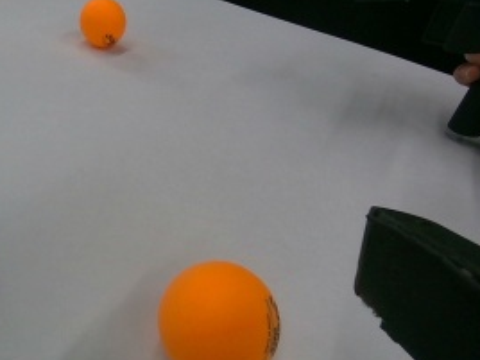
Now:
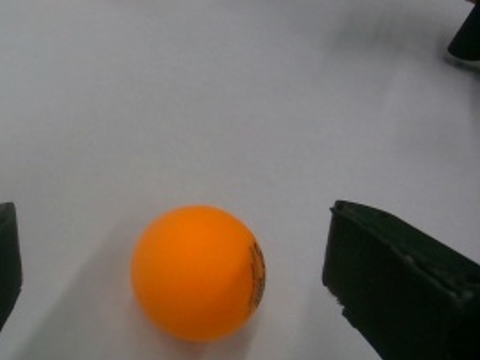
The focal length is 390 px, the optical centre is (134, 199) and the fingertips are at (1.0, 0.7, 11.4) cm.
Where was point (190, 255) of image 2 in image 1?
[211, 303]
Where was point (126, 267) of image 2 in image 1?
[149, 317]
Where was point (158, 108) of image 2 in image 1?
[180, 171]
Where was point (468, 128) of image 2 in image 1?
[471, 198]
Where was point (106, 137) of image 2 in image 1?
[131, 196]
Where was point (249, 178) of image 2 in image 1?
[265, 237]
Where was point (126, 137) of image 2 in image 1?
[150, 196]
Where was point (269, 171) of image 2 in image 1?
[284, 232]
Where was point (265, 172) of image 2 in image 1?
[281, 233]
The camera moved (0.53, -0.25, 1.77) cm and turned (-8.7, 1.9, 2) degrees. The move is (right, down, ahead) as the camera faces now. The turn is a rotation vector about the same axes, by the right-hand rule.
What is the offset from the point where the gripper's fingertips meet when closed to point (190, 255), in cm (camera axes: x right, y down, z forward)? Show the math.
Same point in image 1: (211, 303)
Lens distortion: small
Without the rotation = (211, 303) rotated by (8.7, -1.9, -2) degrees = (198, 239)
Shift in y = 239 - 255 = -16 px
Pixels from centre = 239 - 199 = 40 px
Depth = (focal length * move down - pixels from centre * move ahead) / shift = (390 * (-0.25) - 40 * 1.77) / (-16) = (-97.5 - 70.8) / (-16) = -168.3 / (-16) = 10.5 cm
Right of the camera = (x - centre x) * depth / focal length = (190 - 134) * 10.5 / 390 = 1.5 cm
Down from the camera = (y - centre y) * depth / focal length = (255 - 199) * 10.5 / 390 = 1.5 cm
From the fingertips = (right, down, depth) - fingertips = (1.5, 1.5, 10.5) - (1.0, 0.7, 11.4) = (0.5, 0.8, -0.9) cm
Between the fingers? yes
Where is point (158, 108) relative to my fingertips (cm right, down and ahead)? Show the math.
Same point in image 1: (180, 171)
Lens distortion: small
Without the rotation = (180, 171) rotated by (8.7, -1.9, -2) degrees = (166, 109)
Shift in x = 166 - 158 = 8 px, too small to triangulate
Estimated depth ≈ 20.5 cm
Right of the camera = (x - centre x) * depth / focal length = (158 - 134) * 20.5 / 390 = 1.3 cm
Down from the camera = (y - centre y) * depth / focal length = (108 - 199) * 20.5 / 390 = -4.8 cm
From the fingertips = (right, down, depth) - fingertips = (1.3, -4.8, 20.5) - (1.0, 0.7, 11.4) = (0.3, -5.5, 9.1) cm
Between the fingers? no
